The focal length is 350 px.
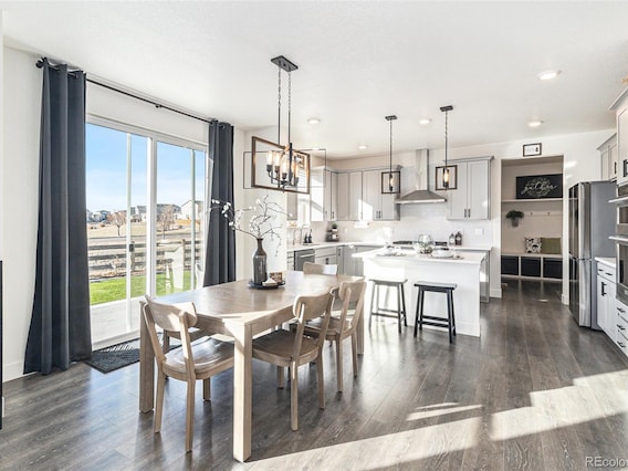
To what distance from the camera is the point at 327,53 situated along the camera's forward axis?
2943 mm

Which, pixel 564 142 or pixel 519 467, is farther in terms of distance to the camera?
pixel 564 142

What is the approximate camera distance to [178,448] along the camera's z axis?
6.63ft

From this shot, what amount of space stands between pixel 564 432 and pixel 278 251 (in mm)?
3834

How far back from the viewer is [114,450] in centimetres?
199

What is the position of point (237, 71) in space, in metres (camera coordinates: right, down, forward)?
(-0.73, -1.54, 3.31)

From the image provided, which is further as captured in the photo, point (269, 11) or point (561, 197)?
point (561, 197)

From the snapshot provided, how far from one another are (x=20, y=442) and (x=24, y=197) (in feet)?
6.39

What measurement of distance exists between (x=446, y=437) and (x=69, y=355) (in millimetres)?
3165

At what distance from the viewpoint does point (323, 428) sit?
7.40ft

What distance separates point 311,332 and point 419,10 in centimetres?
245

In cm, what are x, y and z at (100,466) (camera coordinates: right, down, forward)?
(-115, 123, 186)

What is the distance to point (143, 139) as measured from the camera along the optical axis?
4.09 meters

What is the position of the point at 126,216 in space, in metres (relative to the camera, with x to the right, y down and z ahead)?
(-2.11, -0.22, 3.92)

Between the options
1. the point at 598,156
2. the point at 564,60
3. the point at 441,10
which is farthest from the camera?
the point at 598,156

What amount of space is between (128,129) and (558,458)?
455cm

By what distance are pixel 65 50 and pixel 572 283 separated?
6.40m

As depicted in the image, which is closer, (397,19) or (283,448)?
(283,448)

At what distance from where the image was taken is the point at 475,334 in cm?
414

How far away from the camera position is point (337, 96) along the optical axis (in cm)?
396

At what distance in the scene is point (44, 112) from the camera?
2.99 m

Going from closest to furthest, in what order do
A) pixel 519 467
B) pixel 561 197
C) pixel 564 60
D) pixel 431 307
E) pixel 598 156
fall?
pixel 519 467 < pixel 564 60 < pixel 431 307 < pixel 598 156 < pixel 561 197

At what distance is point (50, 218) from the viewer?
302 cm
